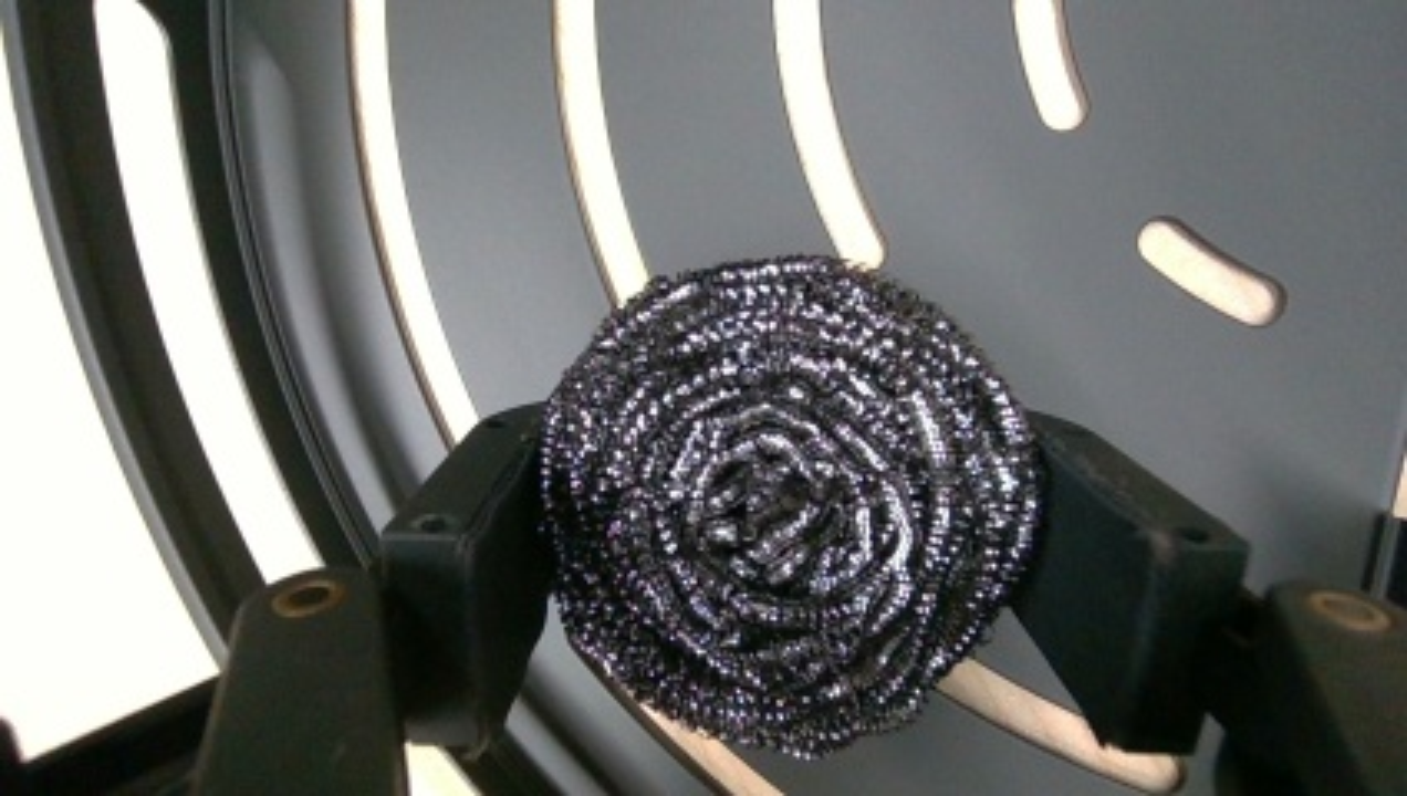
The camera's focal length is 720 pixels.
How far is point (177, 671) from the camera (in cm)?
14.9
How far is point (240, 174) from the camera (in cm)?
13.8
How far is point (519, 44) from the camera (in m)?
0.13
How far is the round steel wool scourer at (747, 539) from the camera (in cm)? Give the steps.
Actual size: about 5.5 cm
Edges: (631, 695), (926, 302)
Size in the image = sqrt((926 - 631)^2 + (695 - 302)^2) = 491 px
Distance from the camera = focal length * actual size / size in the image = 720 * 5.5 / 491 = 8.1 cm
